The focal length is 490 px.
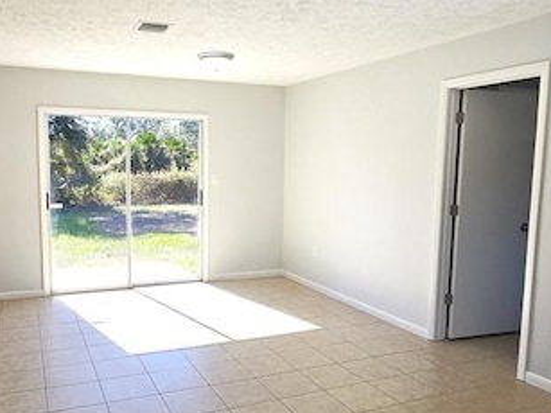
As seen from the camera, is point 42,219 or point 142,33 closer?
point 142,33

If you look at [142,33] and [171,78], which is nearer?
[142,33]

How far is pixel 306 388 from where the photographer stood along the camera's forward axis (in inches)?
122

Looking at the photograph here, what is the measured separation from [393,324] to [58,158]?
363 centimetres

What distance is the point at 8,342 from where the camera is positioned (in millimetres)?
3589

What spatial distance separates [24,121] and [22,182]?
0.60m

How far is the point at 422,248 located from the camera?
4.11 m

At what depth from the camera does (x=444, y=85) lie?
3.86 m

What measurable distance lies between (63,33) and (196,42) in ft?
3.16

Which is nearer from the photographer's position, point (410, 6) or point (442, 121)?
point (410, 6)

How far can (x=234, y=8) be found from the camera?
292 centimetres

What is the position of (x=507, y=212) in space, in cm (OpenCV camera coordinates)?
(183, 6, 417)

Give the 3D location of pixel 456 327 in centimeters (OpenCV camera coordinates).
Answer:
(142, 98, 409)

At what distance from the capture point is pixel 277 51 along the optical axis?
13.3 feet

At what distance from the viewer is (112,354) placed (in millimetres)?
3468

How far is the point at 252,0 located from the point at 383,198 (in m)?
2.29

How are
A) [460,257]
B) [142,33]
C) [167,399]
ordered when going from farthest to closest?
[460,257]
[142,33]
[167,399]

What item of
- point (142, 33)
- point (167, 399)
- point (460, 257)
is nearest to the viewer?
point (167, 399)

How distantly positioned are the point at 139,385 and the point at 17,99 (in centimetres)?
312

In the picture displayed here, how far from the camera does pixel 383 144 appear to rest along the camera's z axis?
14.7 feet

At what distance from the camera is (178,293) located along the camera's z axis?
16.9 feet

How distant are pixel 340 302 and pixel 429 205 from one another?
1529 millimetres

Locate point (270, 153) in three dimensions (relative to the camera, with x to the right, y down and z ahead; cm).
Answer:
(-10, -64, 596)
